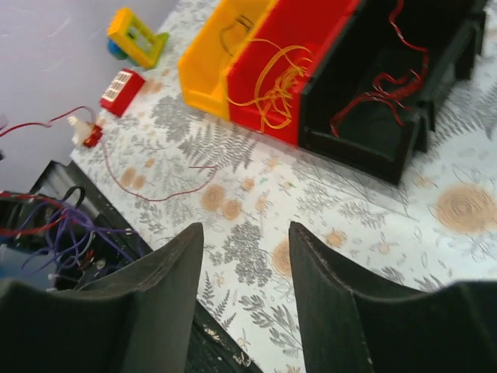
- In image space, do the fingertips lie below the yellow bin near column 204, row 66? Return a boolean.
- true
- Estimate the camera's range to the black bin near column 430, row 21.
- 0.298 m
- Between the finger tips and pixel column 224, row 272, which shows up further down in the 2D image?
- pixel column 224, row 272
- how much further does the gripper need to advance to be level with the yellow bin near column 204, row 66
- 0.389 m
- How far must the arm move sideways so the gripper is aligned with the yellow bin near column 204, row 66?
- 0.072 m to the left
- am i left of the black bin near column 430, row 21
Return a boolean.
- true
